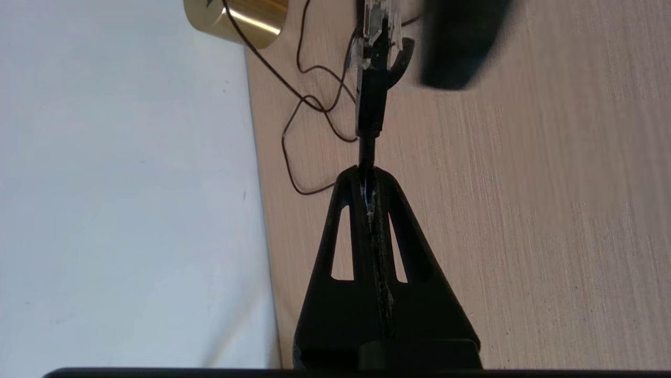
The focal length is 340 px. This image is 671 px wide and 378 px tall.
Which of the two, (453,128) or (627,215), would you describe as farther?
(453,128)

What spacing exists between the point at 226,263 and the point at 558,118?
45.7cm

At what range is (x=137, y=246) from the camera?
41.5cm

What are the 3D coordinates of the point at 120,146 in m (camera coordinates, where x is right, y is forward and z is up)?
(-0.265, 0.419, 0.056)

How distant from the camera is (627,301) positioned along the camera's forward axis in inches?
12.05

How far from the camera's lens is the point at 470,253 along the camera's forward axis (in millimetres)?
390

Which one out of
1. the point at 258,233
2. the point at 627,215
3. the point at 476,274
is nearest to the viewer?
the point at 627,215

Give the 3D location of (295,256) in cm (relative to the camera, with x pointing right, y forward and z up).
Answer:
(-6.6, 55.1, -10.5)

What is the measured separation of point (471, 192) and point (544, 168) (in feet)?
0.248

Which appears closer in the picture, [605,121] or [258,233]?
[605,121]

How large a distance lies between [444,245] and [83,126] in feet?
1.457

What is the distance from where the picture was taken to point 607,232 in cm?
31.3

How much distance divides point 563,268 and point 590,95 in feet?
0.546

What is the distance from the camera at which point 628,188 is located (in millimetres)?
303

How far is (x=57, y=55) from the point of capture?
0.386 meters

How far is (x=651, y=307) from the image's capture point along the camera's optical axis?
0.297 m

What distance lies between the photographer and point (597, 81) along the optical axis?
1.033 ft

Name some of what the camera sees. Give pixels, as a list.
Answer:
- ethernet cable [370, 105]
